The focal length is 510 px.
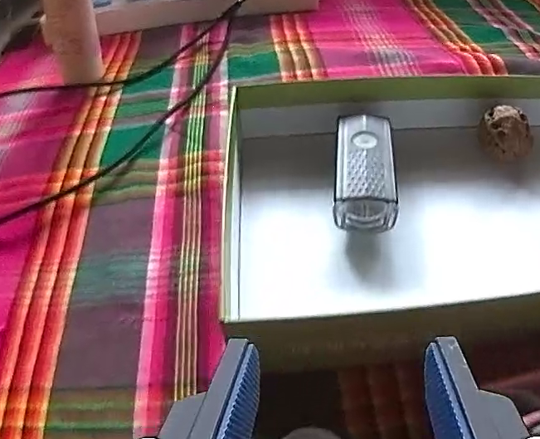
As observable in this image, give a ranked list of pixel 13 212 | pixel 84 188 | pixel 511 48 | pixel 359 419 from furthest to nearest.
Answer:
1. pixel 511 48
2. pixel 84 188
3. pixel 13 212
4. pixel 359 419

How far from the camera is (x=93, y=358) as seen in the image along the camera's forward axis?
0.626 feet

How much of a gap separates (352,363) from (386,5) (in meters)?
0.361

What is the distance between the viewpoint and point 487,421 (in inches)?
3.19

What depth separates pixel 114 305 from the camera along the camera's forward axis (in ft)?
0.685

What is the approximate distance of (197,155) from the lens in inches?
10.77

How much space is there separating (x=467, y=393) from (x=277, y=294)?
0.392ft

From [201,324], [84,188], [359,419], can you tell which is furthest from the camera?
[84,188]

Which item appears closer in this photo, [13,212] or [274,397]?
[274,397]

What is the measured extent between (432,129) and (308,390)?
0.555ft

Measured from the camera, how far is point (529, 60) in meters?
0.333

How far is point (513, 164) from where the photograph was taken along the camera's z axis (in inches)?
9.84

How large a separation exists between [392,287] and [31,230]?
181 millimetres

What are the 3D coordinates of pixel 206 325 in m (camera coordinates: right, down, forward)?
(-0.026, 0.041, 0.198)

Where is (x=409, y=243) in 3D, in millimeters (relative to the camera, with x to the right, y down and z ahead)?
(61, 11, 218)

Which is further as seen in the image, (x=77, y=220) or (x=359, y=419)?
(x=77, y=220)

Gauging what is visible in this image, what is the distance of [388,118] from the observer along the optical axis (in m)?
0.271

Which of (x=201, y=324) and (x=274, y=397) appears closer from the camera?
(x=274, y=397)

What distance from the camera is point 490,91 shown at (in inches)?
10.16

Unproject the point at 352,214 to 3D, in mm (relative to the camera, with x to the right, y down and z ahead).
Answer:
(34, -2, 213)

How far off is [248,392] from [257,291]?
3.94 inches

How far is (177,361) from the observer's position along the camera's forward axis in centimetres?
18.8

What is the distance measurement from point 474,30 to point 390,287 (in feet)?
0.946
